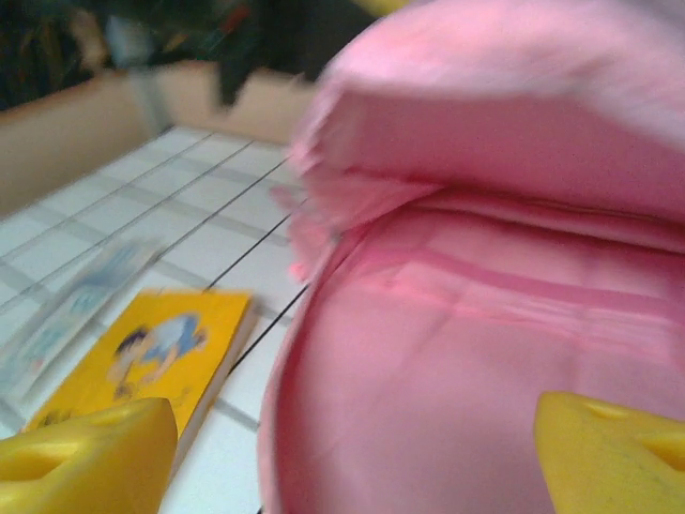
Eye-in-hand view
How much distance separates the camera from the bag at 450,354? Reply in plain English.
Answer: Around 0.297m.
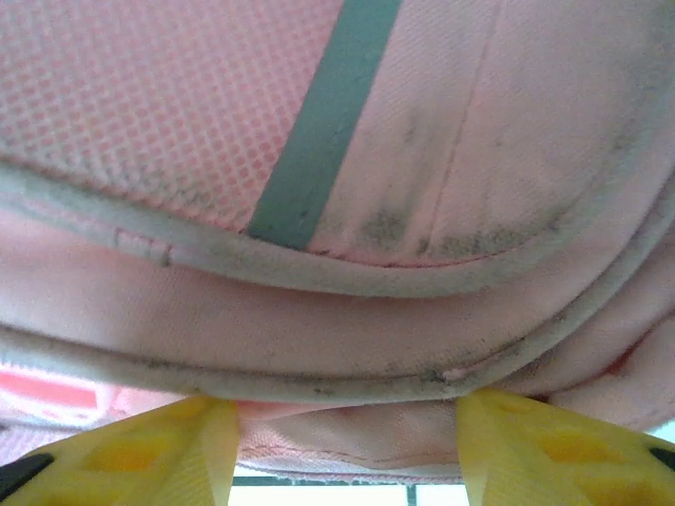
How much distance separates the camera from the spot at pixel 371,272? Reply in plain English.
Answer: Around 0.071m.
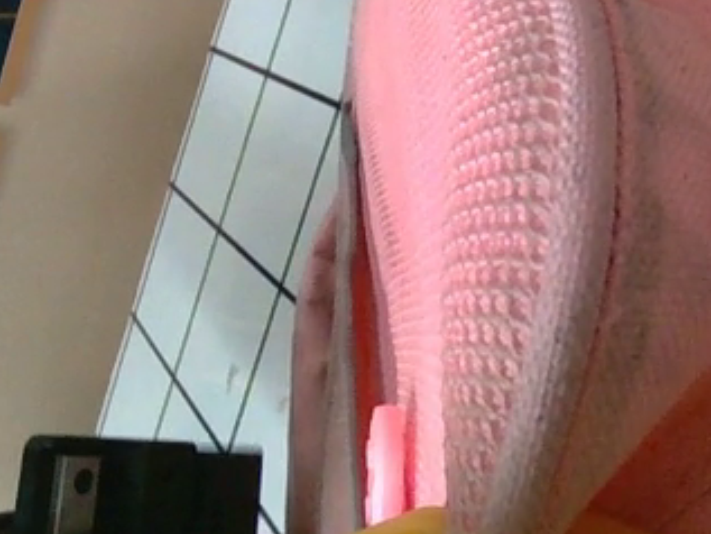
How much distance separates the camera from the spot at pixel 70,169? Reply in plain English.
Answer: Around 0.692m.
